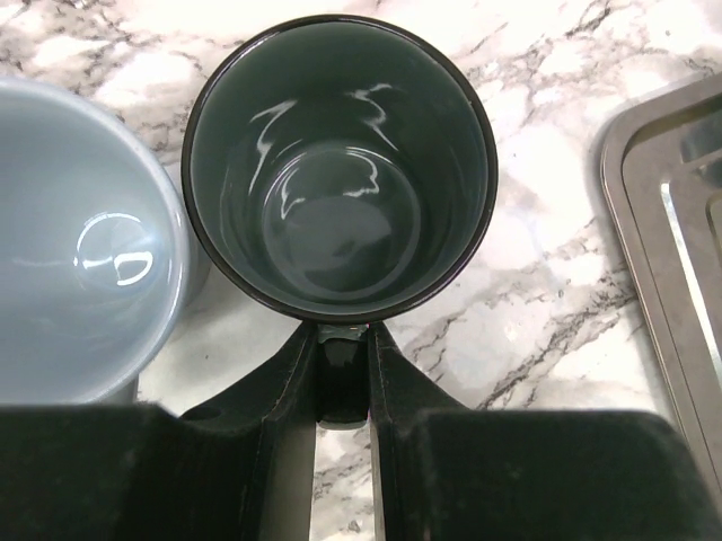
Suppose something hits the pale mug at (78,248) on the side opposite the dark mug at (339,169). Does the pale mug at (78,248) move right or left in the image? Right
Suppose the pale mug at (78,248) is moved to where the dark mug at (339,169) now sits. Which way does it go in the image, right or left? Right
